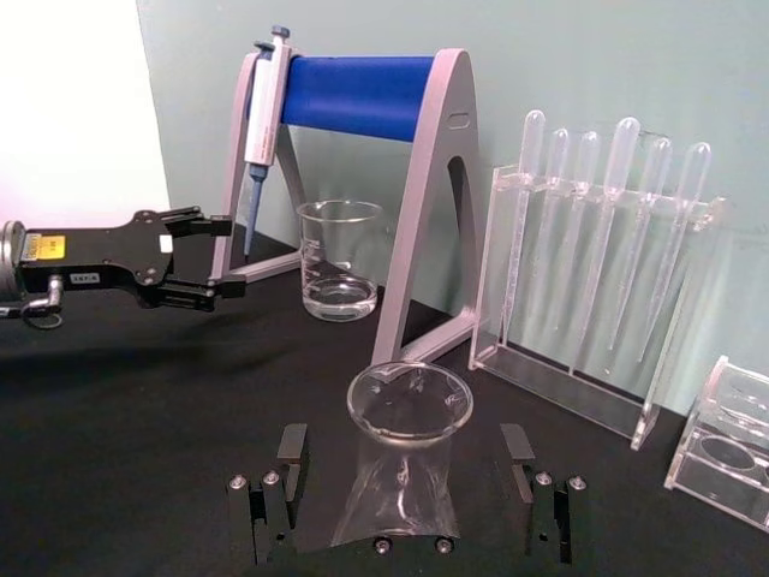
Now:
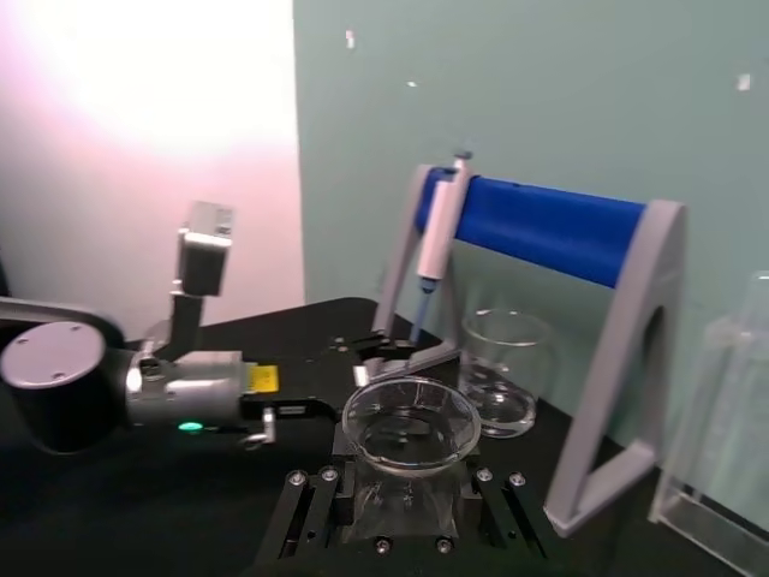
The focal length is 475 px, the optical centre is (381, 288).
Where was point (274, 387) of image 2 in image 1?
[60, 254]
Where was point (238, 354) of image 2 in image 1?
[12, 222]
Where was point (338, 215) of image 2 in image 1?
[194, 137]
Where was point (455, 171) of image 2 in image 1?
[273, 48]
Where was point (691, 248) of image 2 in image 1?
[494, 112]
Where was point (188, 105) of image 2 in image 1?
out of view
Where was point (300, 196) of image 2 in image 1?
[156, 122]
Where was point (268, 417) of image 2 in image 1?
[53, 284]
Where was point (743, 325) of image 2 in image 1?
[525, 167]
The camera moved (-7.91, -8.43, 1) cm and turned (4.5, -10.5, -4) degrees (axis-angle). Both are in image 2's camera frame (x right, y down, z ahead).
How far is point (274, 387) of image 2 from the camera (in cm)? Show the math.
Same point in image 1: (60, 254)
Lens distortion: small
Without the rotation = (60, 254) rotated by (-4.5, 10.5, 4) degrees = (176, 276)
Shift in y = 276 - 387 = -111 px
Pixels from centre = 276 - 288 = -12 px
Depth = (focal length * move down - pixels from centre * move ahead) / shift = (475 * (-8.43) - (-12) * 1) / (-111) = (-4004.25 - (-12)) / (-111) = -3992.25 / (-111) = 36.0 cm
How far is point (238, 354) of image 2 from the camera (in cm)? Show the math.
Same point in image 1: (12, 222)
Lens distortion: small
Without the rotation = (12, 222) rotated by (-4.5, 10.5, 4) degrees = (141, 245)
Shift in y = 245 - 354 = -109 px
Pixels from centre = 245 - 288 = -43 px
Depth = (focal length * move down - pixels from centre * move ahead) / shift = (475 * (-8.43) - (-43) * 1) / (-109) = (-4004.25 - (-43)) / (-109) = -3961.25 / (-109) = 36.3 cm
